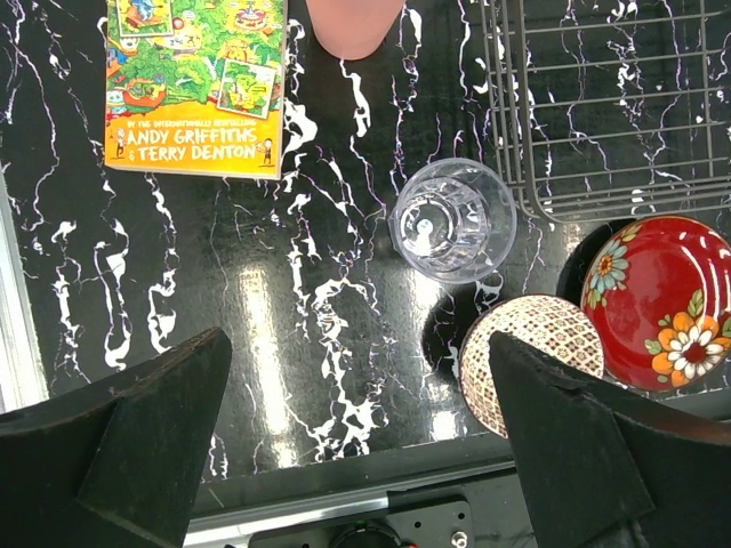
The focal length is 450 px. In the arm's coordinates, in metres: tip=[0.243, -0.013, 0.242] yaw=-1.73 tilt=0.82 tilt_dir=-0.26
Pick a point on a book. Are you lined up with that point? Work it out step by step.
Book: at (197, 67)
Going straight down, the gripper lands at: (336, 286)
Offset right in the picture ≈ -0.108 m
Offset up in the picture ≈ 0.168 m
Picture right, in the arm's axes = (cos(yaw), sin(yaw)) = (cos(-1.73), sin(-1.73)) = (-0.159, -0.987)
Picture up, in the arm's axes = (-sin(yaw), cos(yaw)) = (0.987, -0.159)
Move = offset right × picture right + offset up × picture up = -0.108 × (-0.159, -0.987) + 0.168 × (0.987, -0.159) = (0.183, 0.080) m
New position = tip + move = (0.243, -0.013) + (0.183, 0.080) = (0.426, 0.067) m
Distance to move = √(0.183² + 0.080²) = 0.200 m
Lined up (within 0.02 m)? 0.200 ≥ 0.02, so no
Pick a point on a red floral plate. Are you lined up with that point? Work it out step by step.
Red floral plate: at (656, 296)
Going straight down, the gripper lands at: (336, 286)
Offset right in the picture ≈ 0.293 m
Offset up in the picture ≈ -0.008 m
Picture right, in the arm's axes = (cos(yaw), sin(yaw)) = (cos(-1.73), sin(-1.73)) = (-0.159, -0.987)
Picture up, in the arm's axes = (-sin(yaw), cos(yaw)) = (0.987, -0.159)
Move = offset right × picture right + offset up × picture up = 0.293 × (-0.159, -0.987) + (-0.008) × (0.987, -0.159) = (-0.054, -0.288) m
New position = tip + move = (0.243, -0.013) + (-0.054, -0.288) = (0.189, -0.301) m
Distance to move = √((-0.054)² + (-0.288)²) = 0.293 m
Lined up (within 0.02 m)? 0.293 ≥ 0.02, so no
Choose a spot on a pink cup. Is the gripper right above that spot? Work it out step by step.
Pink cup: at (351, 27)
Going straight down, the gripper lands at: (336, 286)
Offset right in the picture ≈ 0.006 m
Offset up in the picture ≈ 0.180 m
Picture right, in the arm's axes = (cos(yaw), sin(yaw)) = (cos(-1.73), sin(-1.73)) = (-0.159, -0.987)
Picture up, in the arm's axes = (-sin(yaw), cos(yaw)) = (0.987, -0.159)
Move = offset right × picture right + offset up × picture up = 0.006 × (-0.159, -0.987) + 0.180 × (0.987, -0.159) = (0.177, -0.035) m
New position = tip + move = (0.243, -0.013) + (0.177, -0.035) = (0.420, -0.048) m
Distance to move = √(0.177² + (-0.035)²) = 0.180 m
Lined up (within 0.02 m)? 0.180 ≥ 0.02, so no
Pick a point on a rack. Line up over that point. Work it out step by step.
Rack: at (610, 94)
Going straight down, the gripper lands at: (336, 286)
Offset right in the picture ≈ 0.243 m
Offset up in the picture ≈ 0.174 m
Picture right, in the arm's axes = (cos(yaw), sin(yaw)) = (cos(-1.73), sin(-1.73)) = (-0.159, -0.987)
Picture up, in the arm's axes = (-sin(yaw), cos(yaw)) = (0.987, -0.159)
Move = offset right × picture right + offset up × picture up = 0.243 × (-0.159, -0.987) + 0.174 × (0.987, -0.159) = (0.133, -0.268) m
New position = tip + move = (0.243, -0.013) + (0.133, -0.268) = (0.376, -0.281) m
Distance to move = √(0.133² + (-0.268)²) = 0.299 m
Lined up to begin with (within 0.02 m)? 0.299 ≥ 0.02, so no
